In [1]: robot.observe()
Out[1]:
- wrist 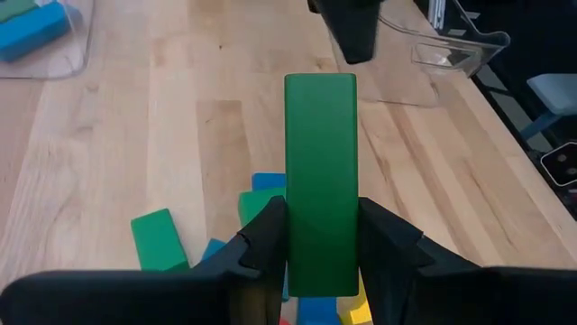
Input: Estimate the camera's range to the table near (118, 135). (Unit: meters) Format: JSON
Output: {"answer_m": 0.269}
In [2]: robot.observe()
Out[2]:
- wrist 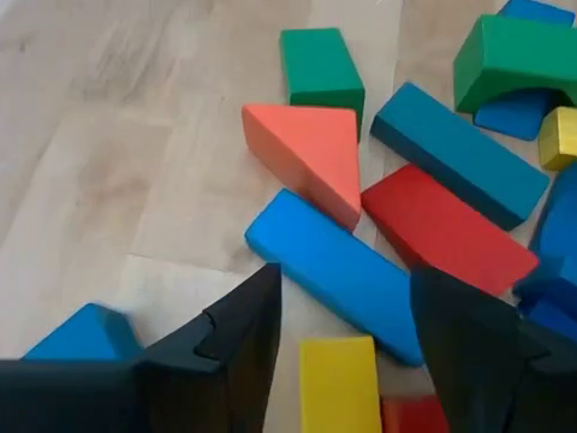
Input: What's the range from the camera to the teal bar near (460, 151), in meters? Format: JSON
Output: {"answer_m": 0.153}
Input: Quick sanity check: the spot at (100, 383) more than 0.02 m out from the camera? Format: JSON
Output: {"answer": true}
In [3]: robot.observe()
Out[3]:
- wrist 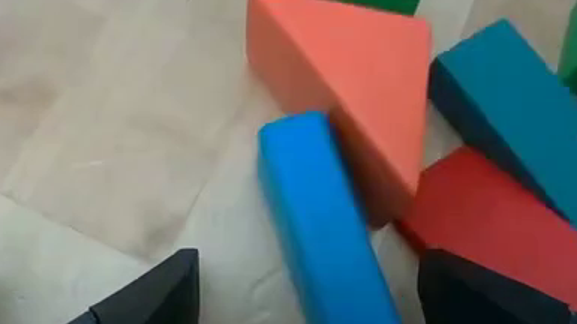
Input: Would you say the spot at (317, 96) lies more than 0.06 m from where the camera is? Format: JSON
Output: {"answer": true}
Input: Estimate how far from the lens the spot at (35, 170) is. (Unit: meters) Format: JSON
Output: {"answer_m": 0.118}
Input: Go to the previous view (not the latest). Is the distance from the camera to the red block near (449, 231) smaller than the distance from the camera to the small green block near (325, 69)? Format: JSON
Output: {"answer": true}
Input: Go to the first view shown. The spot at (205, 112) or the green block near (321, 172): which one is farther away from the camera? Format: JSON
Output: {"answer": "spot at (205, 112)"}
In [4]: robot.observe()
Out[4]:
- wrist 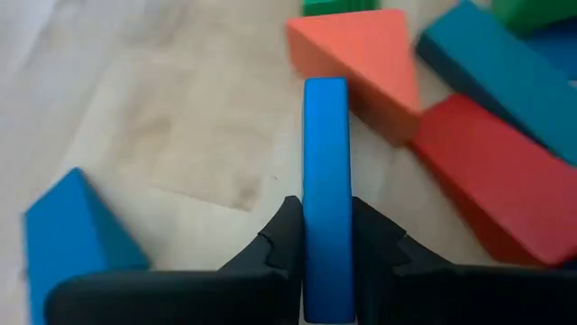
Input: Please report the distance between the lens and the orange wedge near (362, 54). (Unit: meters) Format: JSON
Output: {"answer_m": 0.094}
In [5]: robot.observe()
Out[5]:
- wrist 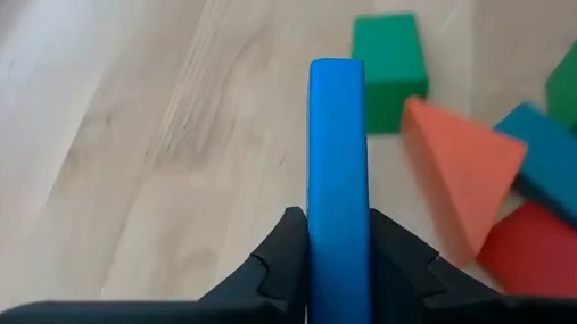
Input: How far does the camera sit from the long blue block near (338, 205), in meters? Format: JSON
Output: {"answer_m": 0.087}
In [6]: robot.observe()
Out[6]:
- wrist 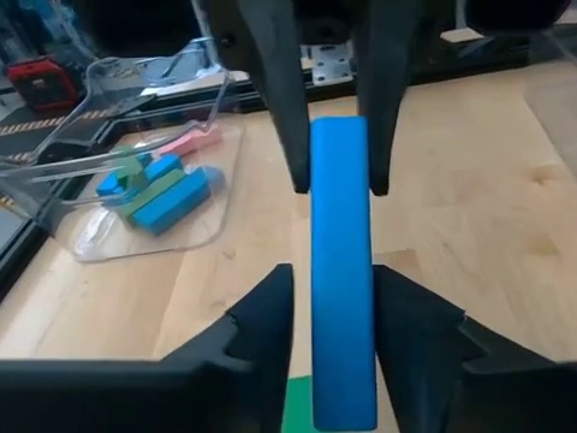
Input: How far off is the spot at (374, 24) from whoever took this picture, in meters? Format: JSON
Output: {"answer_m": 0.111}
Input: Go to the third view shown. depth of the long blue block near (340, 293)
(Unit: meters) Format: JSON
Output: {"answer_m": 0.090}
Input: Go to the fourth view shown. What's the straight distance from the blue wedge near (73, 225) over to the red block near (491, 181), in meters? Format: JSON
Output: {"answer_m": 0.146}
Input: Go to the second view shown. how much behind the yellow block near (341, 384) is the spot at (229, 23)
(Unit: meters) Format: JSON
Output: {"answer_m": 0.071}
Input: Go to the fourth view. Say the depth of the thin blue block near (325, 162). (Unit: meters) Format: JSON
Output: {"answer_m": 0.089}
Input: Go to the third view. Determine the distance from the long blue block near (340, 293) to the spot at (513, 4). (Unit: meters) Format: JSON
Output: {"answer_m": 0.110}
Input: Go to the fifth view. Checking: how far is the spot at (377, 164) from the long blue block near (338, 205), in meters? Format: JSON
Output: {"answer_m": 0.070}
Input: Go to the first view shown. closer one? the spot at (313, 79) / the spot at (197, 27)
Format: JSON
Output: {"answer": "spot at (313, 79)"}
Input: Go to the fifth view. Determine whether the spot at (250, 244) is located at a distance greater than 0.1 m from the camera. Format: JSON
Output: {"answer": true}
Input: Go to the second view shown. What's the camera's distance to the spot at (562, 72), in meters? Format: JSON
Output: {"answer_m": 0.149}
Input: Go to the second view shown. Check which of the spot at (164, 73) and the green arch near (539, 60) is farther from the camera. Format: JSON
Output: {"answer": "spot at (164, 73)"}
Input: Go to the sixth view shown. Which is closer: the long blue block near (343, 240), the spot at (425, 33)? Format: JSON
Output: {"answer": "long blue block near (343, 240)"}
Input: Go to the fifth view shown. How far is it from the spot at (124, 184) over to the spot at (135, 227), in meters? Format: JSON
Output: {"answer_m": 0.023}
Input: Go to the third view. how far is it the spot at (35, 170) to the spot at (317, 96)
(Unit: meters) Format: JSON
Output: {"answer_m": 0.072}
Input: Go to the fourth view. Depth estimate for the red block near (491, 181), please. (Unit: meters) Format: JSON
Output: {"answer_m": 0.092}
